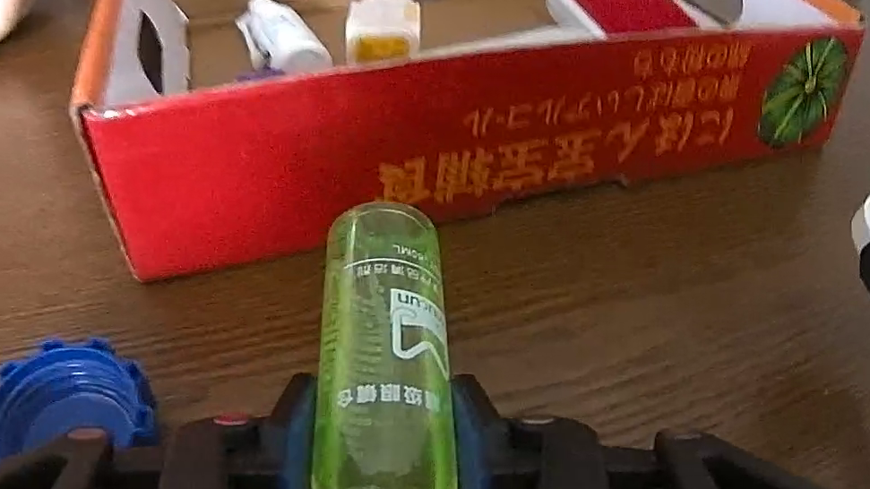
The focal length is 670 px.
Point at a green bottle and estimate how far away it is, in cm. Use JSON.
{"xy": [384, 364], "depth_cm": 13.7}
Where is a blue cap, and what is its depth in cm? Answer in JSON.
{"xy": [62, 405], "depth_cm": 17.2}
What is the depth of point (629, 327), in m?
0.20
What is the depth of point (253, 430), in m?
0.10
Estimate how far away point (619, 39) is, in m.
0.21
